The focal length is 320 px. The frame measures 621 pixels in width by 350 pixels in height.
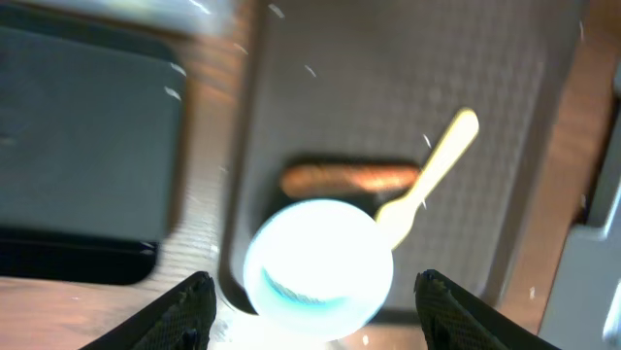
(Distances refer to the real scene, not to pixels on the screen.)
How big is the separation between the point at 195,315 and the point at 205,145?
0.21 meters

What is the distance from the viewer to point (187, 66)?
26.0 centimetres

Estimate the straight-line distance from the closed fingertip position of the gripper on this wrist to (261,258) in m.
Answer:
0.19

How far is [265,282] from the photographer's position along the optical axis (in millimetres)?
282

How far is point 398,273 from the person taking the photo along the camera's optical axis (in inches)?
12.71

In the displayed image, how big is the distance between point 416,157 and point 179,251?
0.24m

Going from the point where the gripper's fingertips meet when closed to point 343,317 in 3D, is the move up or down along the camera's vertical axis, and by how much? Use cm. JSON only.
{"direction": "down", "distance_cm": 9.4}

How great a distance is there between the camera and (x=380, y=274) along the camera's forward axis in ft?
0.90

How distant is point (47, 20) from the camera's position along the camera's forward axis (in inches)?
9.26

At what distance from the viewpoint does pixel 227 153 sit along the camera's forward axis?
0.910 feet

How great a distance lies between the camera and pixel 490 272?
338mm

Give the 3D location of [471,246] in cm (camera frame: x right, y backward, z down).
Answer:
(16.7, -33.1, 7.5)

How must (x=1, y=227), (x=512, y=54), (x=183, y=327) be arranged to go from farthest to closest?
1. (x=512, y=54)
2. (x=1, y=227)
3. (x=183, y=327)

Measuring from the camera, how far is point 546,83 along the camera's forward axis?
0.31m

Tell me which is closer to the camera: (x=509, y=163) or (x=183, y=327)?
(x=183, y=327)

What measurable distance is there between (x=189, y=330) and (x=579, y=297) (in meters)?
0.41

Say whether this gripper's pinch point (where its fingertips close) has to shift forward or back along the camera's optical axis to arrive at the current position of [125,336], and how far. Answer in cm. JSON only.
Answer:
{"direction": "back", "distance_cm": 3.7}

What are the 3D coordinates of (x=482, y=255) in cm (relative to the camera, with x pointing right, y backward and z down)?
(18.2, -33.5, 8.5)

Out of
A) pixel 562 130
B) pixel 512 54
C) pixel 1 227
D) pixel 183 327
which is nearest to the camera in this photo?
pixel 183 327

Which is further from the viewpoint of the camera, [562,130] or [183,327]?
[562,130]

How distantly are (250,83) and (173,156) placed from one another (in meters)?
0.09

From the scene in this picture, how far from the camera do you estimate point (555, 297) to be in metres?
0.35

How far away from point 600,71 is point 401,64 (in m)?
0.22

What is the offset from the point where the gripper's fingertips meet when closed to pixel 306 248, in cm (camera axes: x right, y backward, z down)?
(-0.5, -19.3, 3.3)

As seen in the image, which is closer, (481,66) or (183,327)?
(183,327)

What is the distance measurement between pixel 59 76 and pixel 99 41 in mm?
42

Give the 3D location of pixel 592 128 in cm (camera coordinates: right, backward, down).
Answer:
(29.9, -33.4, -5.0)
